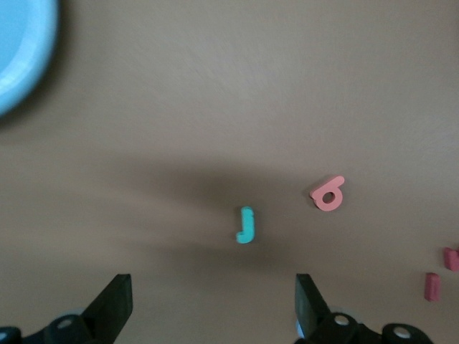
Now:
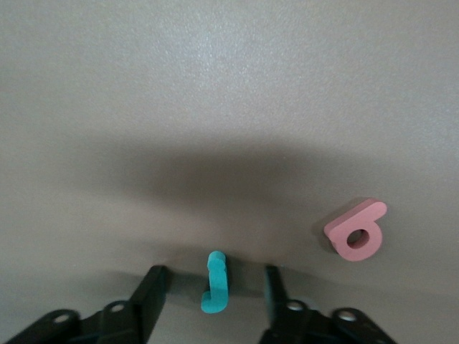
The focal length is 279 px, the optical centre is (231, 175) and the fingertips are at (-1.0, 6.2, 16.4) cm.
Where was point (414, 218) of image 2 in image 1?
[361, 185]
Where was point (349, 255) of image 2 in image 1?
[324, 207]
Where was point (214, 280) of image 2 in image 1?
[245, 223]
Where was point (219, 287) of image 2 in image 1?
[249, 226]
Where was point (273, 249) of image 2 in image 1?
[280, 205]
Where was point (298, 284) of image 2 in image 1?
[295, 226]
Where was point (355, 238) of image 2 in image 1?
[327, 197]
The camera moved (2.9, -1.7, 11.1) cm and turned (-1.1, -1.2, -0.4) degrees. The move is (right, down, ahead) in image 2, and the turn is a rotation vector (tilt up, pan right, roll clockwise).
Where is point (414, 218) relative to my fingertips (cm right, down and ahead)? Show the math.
Match in image 1: (361, 185)
Lens distortion: small
Corrected for the turn = (361, 185) rotated by (1.1, 1.2, 0.4) degrees = (368, 181)
Shift in x = 368 - 414 = -46 px
Pixels from centre = 368 - 231 = 137 px
Depth = (focal length × move right - pixels from centre × move ahead) / shift = (279 × 2.9 - 137 × 11.1) / (-46) = (809.1 - 1520.7) / (-46) = -711.6 / (-46) = 15.5 cm
Right of the camera ≈ 10.3 cm
Down from the camera ≈ 2.5 cm
From the fingertips = (right, down, depth) - fingertips = (10.3, 2.5, 15.5) - (-1.0, 6.2, 16.4) = (11.3, -3.7, -0.9) cm
Between the fingers? no
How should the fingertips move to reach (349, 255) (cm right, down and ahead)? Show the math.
Match in image 1: (324, 207)
Lens distortion: small
Corrected for the turn = (324, 207) rotated by (1.1, 1.2, 0.4) degrees = (330, 202)
Shift in y = 202 - 255 = -53 px
Pixels from centre = 202 - 175 = 27 px
Depth = (focal length × move down - pixels from centre × move ahead) / shift = (279 × (-1.7) - 27 × 11.1) / (-53) = (-474.3 - 299.7) / (-53) = -774 / (-53) = 14.6 cm
Right of the camera = (x - centre x) × depth / focal length = (349 - 231) × 14.6 / 279 = 6.2 cm
Down from the camera = (y - centre y) × depth / focal length = (255 - 175) × 14.6 / 279 = 4.2 cm
From the fingertips = (right, down, depth) - fingertips = (6.2, 4.2, 14.6) - (-1.0, 6.2, 16.4) = (7.2, -2.0, -1.8) cm
Between the fingers? no
